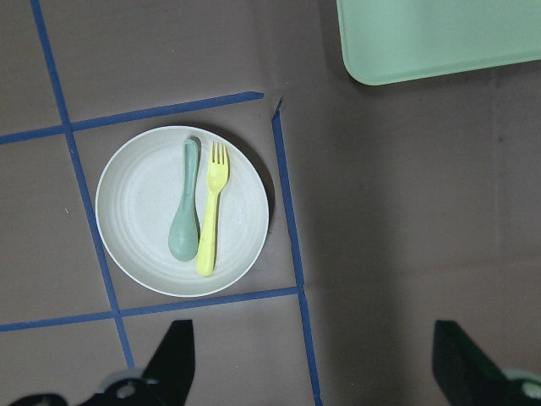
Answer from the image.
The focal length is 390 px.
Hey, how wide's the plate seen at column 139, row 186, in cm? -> 20.1cm
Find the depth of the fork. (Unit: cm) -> 44.8cm
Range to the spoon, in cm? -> 46.8cm
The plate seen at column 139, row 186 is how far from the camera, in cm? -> 47.0cm
